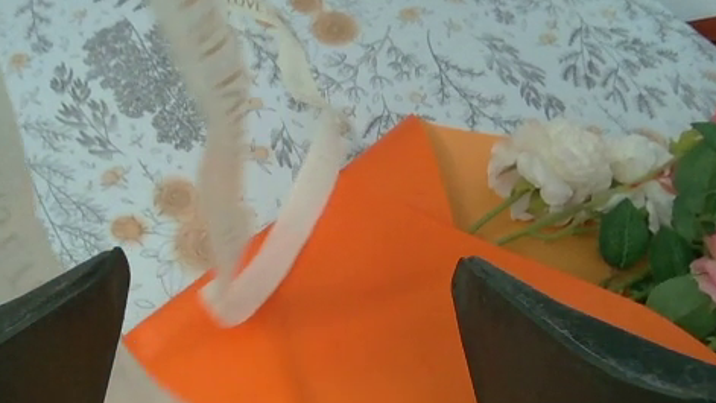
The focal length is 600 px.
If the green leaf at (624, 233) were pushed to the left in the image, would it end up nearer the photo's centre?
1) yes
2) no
1
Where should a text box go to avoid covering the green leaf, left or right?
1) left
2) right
1
